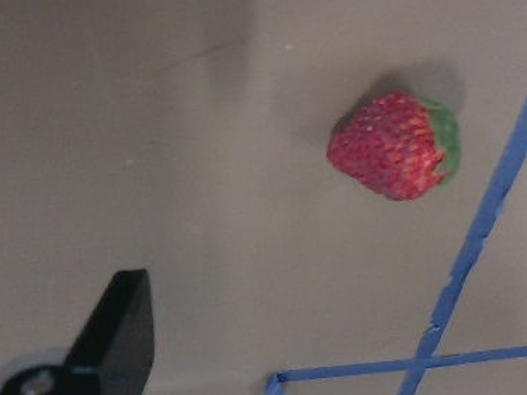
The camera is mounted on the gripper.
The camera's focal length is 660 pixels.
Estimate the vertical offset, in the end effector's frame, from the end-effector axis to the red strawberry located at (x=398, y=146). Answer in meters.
Shift 0.027 meters up.
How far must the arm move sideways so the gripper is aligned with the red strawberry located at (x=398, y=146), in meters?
Just about 0.016 meters right.
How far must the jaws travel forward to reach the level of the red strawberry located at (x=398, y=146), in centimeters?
3.0 centimeters or so.
